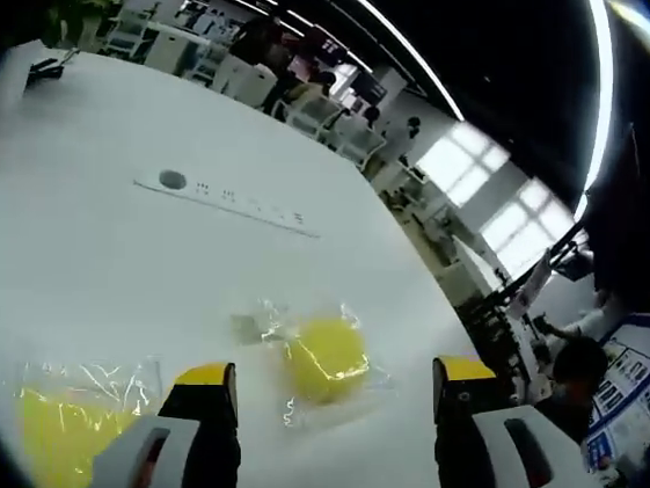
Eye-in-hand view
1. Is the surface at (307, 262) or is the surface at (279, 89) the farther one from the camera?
the surface at (279, 89)
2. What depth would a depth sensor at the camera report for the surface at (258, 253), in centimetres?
29.7 cm
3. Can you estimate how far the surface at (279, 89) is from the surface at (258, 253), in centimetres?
297.3 cm
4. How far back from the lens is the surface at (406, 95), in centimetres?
575.3 cm
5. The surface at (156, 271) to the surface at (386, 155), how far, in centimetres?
354.0 cm
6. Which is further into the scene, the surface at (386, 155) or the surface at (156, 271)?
the surface at (386, 155)
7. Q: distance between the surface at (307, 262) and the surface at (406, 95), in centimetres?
722.8 cm
